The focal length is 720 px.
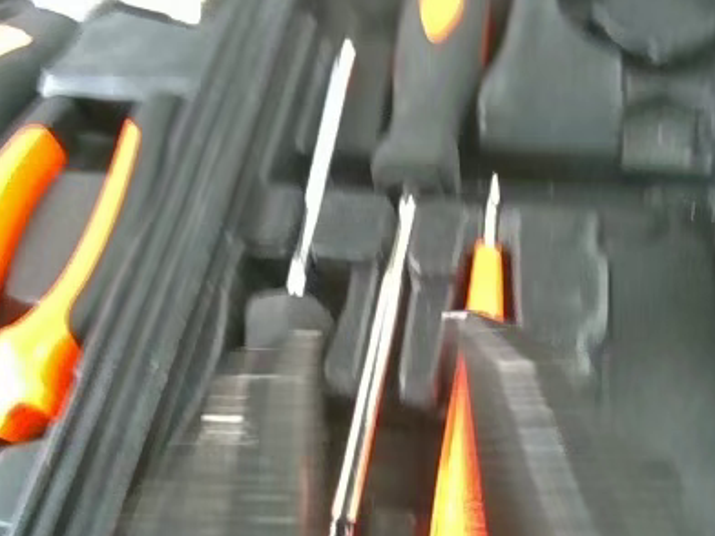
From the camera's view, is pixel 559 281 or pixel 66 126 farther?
pixel 66 126

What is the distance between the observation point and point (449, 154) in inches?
6.65

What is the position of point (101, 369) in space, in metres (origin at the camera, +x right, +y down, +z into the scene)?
(-0.052, 0.020, 0.142)

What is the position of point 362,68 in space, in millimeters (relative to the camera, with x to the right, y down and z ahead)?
(1, -55, 201)

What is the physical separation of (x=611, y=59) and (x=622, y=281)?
6.0 cm

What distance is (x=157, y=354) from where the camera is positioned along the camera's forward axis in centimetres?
14.6

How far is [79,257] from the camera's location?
0.536ft

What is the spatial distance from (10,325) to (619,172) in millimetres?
149

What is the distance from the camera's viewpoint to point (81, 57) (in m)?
0.210

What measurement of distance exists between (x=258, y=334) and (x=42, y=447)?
0.157ft

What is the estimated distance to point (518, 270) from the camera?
15.2cm

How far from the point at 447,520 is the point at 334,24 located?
0.148m

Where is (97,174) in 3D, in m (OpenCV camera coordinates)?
(-0.071, -0.026, 0.195)

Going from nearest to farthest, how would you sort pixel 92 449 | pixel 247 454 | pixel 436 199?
pixel 247 454 < pixel 92 449 < pixel 436 199

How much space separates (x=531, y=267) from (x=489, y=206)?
0.068 feet

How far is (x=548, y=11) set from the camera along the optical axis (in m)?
0.193

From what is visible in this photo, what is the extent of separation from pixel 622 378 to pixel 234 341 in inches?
3.19

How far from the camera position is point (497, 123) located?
0.178m

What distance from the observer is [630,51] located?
18.9cm

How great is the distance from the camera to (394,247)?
16.0 cm

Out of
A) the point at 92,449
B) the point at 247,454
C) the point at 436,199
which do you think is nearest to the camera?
the point at 247,454

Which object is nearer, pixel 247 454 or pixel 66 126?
pixel 247 454
